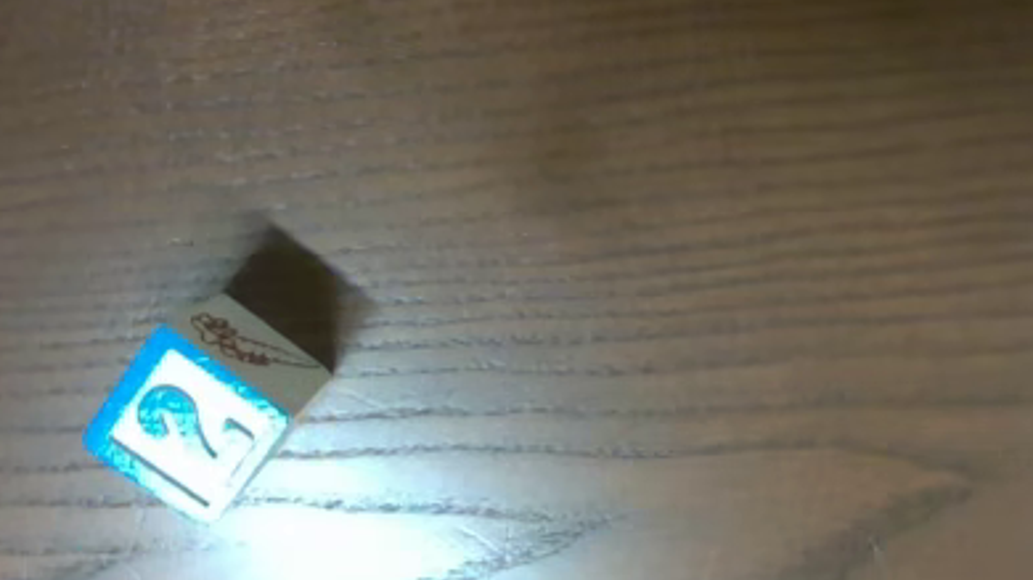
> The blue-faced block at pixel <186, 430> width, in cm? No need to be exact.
3 cm.
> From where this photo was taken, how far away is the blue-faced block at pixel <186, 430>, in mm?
157 mm.
